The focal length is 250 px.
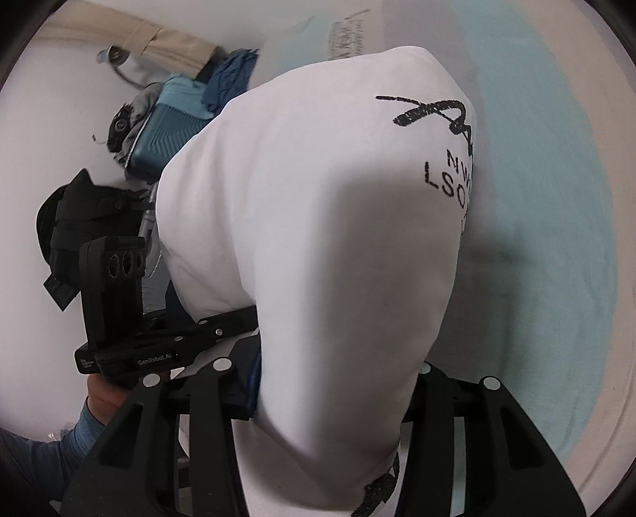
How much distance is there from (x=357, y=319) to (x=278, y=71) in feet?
2.084

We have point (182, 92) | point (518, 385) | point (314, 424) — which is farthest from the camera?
point (182, 92)

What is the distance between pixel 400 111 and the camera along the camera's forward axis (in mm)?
70

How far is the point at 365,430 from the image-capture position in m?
0.068

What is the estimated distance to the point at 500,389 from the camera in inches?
2.41

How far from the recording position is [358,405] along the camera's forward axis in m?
0.068

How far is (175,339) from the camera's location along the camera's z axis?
0.375 ft

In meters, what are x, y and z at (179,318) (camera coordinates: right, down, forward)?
(-0.098, 0.040, 0.140)

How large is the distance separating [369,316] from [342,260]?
0.018 metres

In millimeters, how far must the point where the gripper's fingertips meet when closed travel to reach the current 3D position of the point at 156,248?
716

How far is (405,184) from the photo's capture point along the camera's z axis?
68mm

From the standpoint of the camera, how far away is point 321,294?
0.228 ft

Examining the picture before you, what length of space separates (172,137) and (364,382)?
0.854 metres

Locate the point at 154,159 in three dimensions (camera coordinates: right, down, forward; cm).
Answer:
(-53.2, -31.1, 57.9)

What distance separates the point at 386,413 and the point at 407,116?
10.1cm

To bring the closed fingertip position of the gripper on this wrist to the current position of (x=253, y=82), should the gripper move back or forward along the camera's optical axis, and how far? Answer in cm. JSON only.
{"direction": "forward", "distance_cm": 41.9}

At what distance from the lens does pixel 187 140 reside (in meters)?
0.644

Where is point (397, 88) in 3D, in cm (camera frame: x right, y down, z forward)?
(2.7, -6.3, 7.2)

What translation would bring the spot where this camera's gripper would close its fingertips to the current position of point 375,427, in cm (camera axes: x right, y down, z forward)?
(1.6, 2.2, -6.0)

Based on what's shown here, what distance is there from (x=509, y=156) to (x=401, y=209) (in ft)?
0.574

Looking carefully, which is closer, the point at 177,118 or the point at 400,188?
the point at 400,188

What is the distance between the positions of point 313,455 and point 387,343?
0.049 m

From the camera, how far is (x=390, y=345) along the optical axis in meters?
0.070

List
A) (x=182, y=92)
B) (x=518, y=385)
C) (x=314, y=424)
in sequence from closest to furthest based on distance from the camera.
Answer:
(x=314, y=424), (x=518, y=385), (x=182, y=92)

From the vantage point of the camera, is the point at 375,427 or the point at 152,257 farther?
the point at 152,257

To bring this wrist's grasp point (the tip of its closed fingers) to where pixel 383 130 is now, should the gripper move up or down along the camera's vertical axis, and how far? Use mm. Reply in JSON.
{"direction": "up", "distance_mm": 78}
